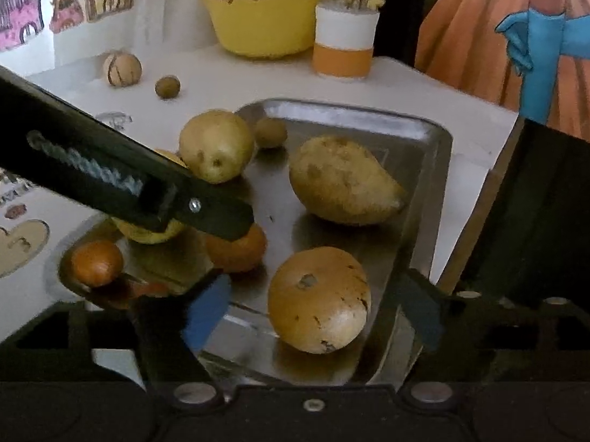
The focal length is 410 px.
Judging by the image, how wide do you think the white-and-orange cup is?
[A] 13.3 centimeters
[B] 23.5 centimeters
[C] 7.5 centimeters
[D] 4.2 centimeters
C
